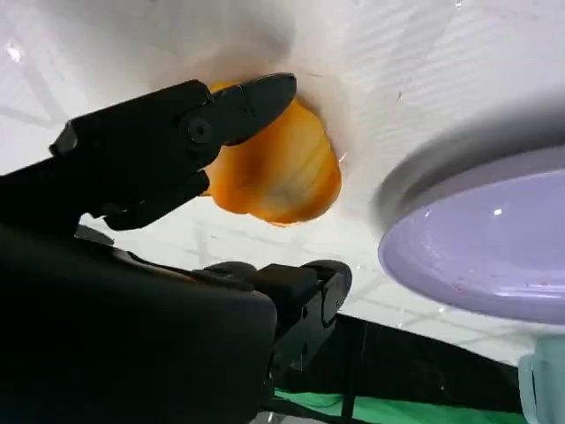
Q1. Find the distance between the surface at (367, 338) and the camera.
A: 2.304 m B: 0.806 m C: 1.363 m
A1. B: 0.806 m

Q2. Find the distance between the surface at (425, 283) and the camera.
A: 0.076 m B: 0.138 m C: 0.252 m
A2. C: 0.252 m

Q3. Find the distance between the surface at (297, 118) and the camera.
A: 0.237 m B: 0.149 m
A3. B: 0.149 m

